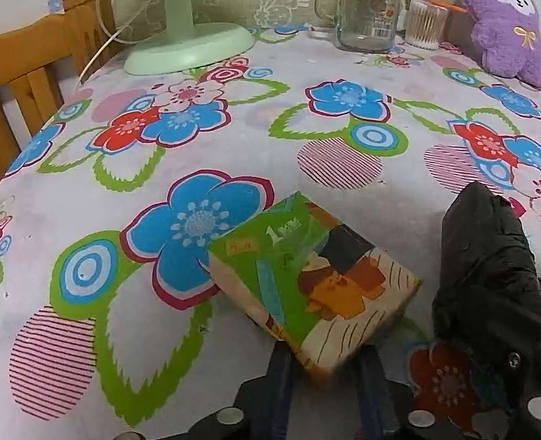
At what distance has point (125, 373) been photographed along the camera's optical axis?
0.12 m

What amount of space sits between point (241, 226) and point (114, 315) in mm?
74

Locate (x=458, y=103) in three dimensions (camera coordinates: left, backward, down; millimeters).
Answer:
(-178, -285, -121)

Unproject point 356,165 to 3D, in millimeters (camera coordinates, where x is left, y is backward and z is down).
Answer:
(-53, -209, -35)

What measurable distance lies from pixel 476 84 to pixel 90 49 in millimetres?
564

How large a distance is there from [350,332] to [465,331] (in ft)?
0.14

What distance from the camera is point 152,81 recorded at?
0.34m

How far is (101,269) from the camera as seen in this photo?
0.16 meters

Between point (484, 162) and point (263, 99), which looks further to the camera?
point (263, 99)

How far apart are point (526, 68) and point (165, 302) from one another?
1.758ft

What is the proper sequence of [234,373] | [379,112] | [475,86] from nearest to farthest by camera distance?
[234,373], [379,112], [475,86]

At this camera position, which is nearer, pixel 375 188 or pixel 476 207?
pixel 476 207

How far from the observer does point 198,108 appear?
279mm

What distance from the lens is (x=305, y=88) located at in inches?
11.69

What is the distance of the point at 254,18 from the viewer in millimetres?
481

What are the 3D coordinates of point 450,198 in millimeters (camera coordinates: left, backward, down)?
(-109, -186, -16)

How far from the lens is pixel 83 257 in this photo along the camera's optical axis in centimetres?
16.9

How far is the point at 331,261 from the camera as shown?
0.410 feet

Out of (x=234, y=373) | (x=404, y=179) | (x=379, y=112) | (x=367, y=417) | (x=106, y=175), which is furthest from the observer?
(x=379, y=112)

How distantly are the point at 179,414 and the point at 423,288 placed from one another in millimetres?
120

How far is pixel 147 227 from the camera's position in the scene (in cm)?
18.1

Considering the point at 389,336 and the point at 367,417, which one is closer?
the point at 367,417

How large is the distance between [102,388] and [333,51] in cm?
41.5
